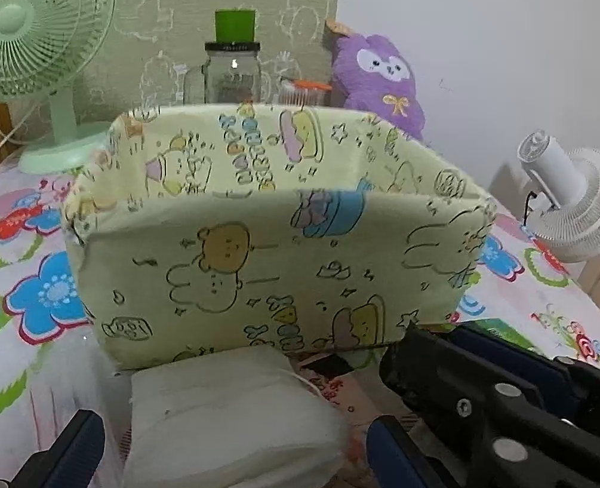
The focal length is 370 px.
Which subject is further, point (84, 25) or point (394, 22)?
point (394, 22)

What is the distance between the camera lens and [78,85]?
1.620 feet

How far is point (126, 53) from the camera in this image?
495mm

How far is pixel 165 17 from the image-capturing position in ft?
1.581

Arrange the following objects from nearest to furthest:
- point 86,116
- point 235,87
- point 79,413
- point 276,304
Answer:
point 79,413 < point 276,304 < point 235,87 < point 86,116

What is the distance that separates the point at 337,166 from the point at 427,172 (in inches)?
3.70

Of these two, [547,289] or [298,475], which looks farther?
[547,289]

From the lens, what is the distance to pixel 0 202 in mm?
318

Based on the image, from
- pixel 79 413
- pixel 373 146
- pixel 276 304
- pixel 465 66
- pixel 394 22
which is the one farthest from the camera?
pixel 465 66

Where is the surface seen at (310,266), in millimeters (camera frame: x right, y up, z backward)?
(5, -10, -157)

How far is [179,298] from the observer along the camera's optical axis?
0.144 metres

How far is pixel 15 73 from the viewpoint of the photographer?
11.06 inches

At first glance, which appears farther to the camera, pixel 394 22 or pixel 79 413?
pixel 394 22

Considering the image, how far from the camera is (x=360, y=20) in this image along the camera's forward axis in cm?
56.0

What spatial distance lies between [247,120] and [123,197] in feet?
0.363

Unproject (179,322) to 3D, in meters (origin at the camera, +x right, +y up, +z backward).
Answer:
(-0.053, -0.034, -0.152)

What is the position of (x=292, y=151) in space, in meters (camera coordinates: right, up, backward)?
(-0.004, 0.072, -0.280)

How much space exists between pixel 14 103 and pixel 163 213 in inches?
23.65

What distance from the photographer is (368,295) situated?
7.00 inches

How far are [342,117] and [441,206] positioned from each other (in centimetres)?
15.0

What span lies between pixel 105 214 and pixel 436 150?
29.54 inches

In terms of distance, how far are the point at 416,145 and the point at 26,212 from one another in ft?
1.179

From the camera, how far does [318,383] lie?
0.572 feet
